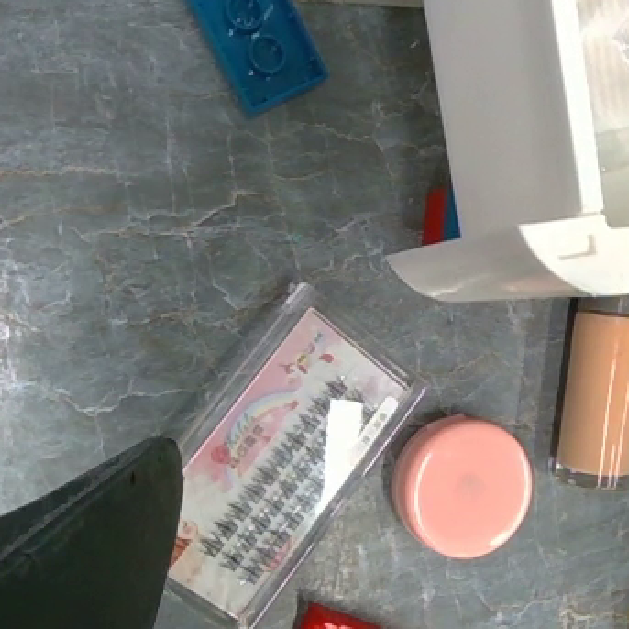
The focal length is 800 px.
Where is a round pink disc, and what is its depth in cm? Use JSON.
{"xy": [464, 470], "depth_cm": 30.8}
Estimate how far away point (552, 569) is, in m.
0.344
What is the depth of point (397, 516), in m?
0.316
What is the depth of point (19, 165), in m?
0.260
